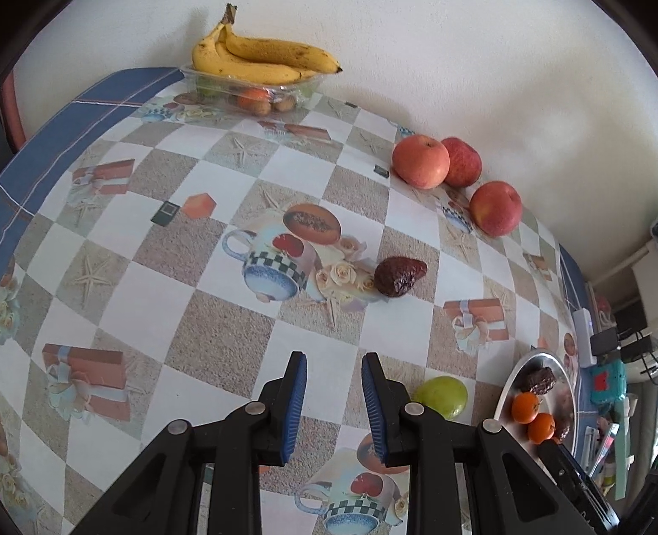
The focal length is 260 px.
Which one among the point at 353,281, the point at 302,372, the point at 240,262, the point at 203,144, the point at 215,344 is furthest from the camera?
the point at 203,144

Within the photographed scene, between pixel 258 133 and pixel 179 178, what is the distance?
112mm

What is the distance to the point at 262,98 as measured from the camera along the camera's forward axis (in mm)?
265

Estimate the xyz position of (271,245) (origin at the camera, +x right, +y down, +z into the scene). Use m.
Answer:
(-0.048, -0.019, 0.213)

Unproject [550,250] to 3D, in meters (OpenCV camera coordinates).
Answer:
(0.446, -0.047, 0.386)

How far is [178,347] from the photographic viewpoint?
0.506ft

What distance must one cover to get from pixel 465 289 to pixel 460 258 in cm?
3.8

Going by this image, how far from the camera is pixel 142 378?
13.5 centimetres

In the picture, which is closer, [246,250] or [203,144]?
[246,250]

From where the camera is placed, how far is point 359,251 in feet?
0.773

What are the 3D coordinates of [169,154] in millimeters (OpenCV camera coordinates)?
(-171, -126, 224)

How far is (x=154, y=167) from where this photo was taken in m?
0.212

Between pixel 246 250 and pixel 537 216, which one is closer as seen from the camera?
pixel 246 250

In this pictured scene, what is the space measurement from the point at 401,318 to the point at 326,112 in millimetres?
320

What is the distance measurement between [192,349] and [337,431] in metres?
0.119

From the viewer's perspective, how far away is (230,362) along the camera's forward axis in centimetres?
16.2

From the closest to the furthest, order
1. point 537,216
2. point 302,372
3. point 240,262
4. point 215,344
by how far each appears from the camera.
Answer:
point 302,372 < point 215,344 < point 240,262 < point 537,216

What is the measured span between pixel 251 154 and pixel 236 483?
0.918 ft

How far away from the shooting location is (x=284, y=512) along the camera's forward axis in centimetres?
11.7

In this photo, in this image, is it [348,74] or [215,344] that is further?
[348,74]

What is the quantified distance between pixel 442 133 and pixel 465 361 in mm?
374

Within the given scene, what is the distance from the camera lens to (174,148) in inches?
9.04

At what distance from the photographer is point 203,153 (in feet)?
0.776
